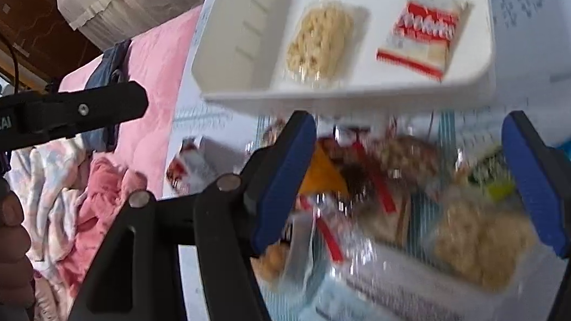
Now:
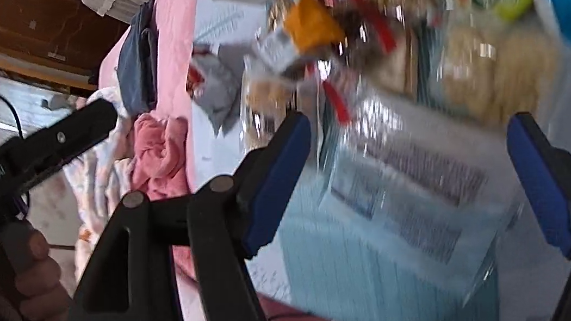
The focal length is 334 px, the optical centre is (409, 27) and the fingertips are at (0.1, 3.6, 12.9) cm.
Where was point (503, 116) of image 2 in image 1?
[483, 276]
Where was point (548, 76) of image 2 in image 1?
[526, 251]
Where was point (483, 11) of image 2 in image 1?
[477, 187]
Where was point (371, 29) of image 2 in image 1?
[372, 189]
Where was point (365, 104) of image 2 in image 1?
[358, 248]
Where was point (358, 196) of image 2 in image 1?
[343, 319]
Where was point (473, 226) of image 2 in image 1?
out of view
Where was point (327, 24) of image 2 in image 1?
[332, 176]
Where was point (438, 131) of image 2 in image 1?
[425, 280]
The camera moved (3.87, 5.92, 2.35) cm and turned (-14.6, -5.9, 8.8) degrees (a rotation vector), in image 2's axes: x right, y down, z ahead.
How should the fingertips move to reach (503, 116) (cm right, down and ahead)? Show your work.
Match in image 1: (483, 276)
Lens distortion: too large to triangulate
Depth ≈ 18.1 cm
Right of the camera ≈ 5.4 cm
Down from the camera ≈ 5.1 cm
From the fingertips = (right, down, depth) - fingertips = (5.4, 5.1, 18.1) - (0.1, 3.6, 12.9) = (5.3, 1.5, 5.2) cm
Between the fingers? no
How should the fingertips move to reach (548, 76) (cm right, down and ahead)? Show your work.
Match in image 1: (526, 251)
Lens distortion: too large to triangulate
Depth ≈ 17.2 cm
Right of the camera ≈ 7.7 cm
Down from the camera ≈ 2.7 cm
From the fingertips = (right, down, depth) - fingertips = (7.7, 2.7, 17.2) - (0.1, 3.6, 12.9) = (7.6, -0.9, 4.3) cm
Between the fingers? no
